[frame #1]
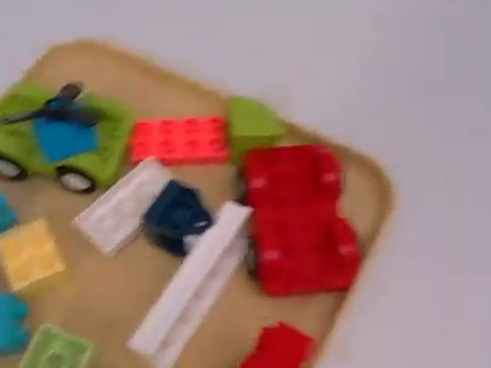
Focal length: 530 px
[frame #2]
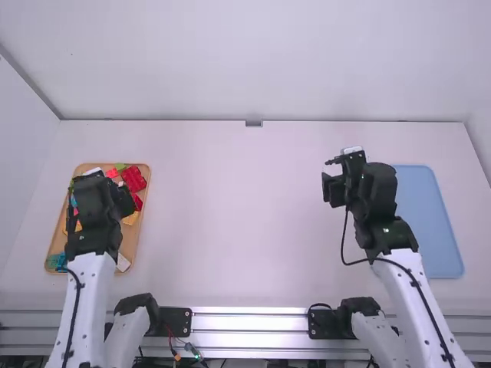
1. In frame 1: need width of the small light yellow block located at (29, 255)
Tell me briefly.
3.4 cm wide.
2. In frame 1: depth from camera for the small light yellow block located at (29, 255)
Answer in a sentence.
I'd estimate 31.4 cm.
